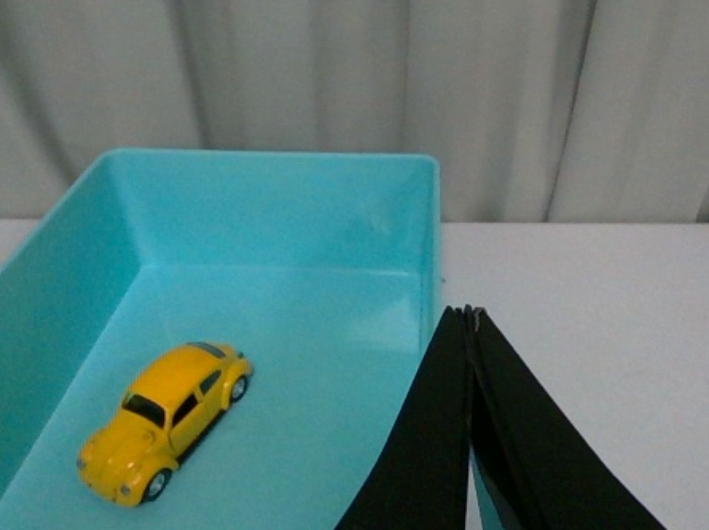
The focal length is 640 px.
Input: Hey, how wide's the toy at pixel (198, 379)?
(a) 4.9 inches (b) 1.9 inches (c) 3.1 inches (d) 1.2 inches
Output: (b) 1.9 inches
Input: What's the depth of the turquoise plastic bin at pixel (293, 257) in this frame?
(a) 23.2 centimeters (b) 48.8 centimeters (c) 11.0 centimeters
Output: (b) 48.8 centimeters
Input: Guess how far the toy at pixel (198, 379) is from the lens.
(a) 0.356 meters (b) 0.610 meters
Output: (a) 0.356 meters
